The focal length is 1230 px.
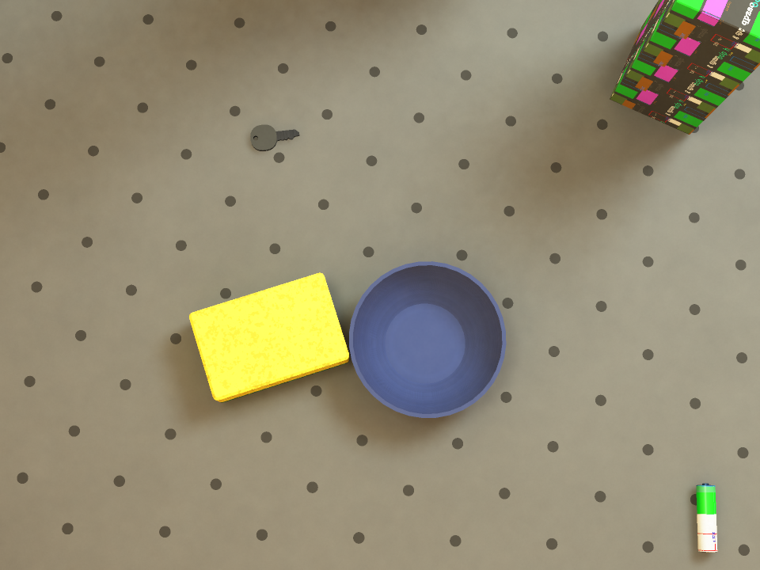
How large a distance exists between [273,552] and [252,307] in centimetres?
18.8

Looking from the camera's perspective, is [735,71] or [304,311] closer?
[735,71]

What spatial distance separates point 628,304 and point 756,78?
0.215 metres

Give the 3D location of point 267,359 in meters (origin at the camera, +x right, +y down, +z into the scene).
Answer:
(-0.084, 0.055, 0.920)

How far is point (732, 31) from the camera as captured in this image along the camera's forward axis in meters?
0.789

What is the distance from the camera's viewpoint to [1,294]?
0.961 metres

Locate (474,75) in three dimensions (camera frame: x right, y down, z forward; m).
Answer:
(0.076, -0.169, 0.994)

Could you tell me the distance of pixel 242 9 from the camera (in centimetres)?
99.9

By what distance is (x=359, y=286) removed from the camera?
0.967 meters

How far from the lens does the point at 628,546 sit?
942 mm

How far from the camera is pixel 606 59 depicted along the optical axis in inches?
39.30

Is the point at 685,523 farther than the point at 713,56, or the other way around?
the point at 685,523

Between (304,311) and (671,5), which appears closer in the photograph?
(671,5)

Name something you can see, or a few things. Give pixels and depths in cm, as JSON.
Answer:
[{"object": "sponge", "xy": [269, 338], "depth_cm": 92.3}, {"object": "bowl", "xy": [427, 340], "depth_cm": 95.8}]

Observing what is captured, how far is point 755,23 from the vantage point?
78.3 centimetres

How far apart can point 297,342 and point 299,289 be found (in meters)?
0.040

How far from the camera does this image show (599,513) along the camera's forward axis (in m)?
0.945

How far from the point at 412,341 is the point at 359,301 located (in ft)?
0.195
